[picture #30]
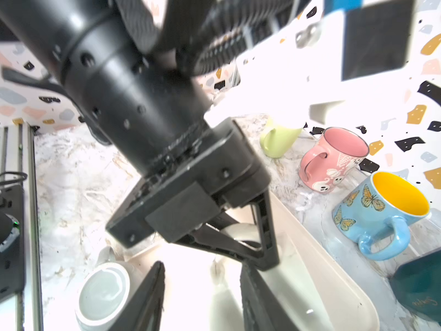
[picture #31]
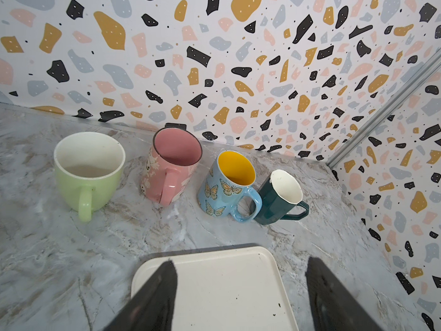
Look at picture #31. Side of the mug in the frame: left.
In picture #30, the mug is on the right.
